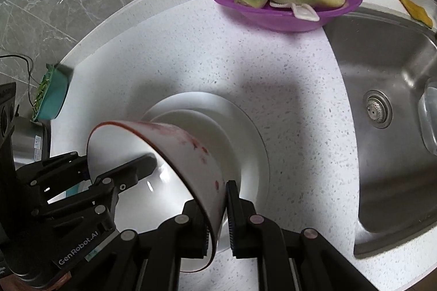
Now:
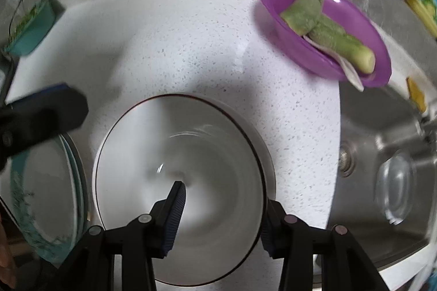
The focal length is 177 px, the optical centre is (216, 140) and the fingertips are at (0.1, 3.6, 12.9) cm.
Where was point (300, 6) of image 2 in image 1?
out of view
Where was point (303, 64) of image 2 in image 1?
[277, 29]
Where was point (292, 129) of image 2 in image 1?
[287, 91]
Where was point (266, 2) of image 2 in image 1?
out of view
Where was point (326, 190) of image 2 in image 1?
[346, 141]
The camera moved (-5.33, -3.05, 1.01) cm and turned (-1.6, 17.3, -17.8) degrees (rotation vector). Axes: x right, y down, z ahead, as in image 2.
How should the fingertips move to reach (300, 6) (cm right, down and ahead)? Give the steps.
Match in image 1: out of view, so can't triangulate
Depth: about 16.5 cm
Right of the camera: about 11.3 cm
Down from the camera: about -18.1 cm
From the fingertips = (right, down, depth) - fingertips = (11.3, -18.1, 16.5) - (0.1, 3.6, 12.9) = (11.2, -21.7, 3.6) cm
Would the fingertips close on that exact spot? no
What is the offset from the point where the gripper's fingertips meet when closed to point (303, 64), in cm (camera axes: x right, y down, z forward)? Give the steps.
Match in image 1: (277, 29)
Lens distortion: large, but it has little effect on this depth
Corrected for the turn = (277, 29) rotated by (1.6, -17.3, 17.8) degrees = (252, 46)
Shift in x = 252 - 303 = -51 px
Pixels from centre = 252 - 216 = 36 px
Depth = (focal length * move right - pixels from centre * move ahead) / shift = (177 * (-5.33) - 36 * 1.01) / (-51) = (-943.41 - 36.36) / (-51) = -979.77 / (-51) = 19.2 cm
Right of the camera: about 11.1 cm
Down from the camera: about -9.7 cm
From the fingertips = (right, down, depth) - fingertips = (11.1, -9.7, 19.2) - (0.1, 3.6, 12.9) = (11.0, -13.3, 6.3) cm
Would the fingertips close on that exact spot? no
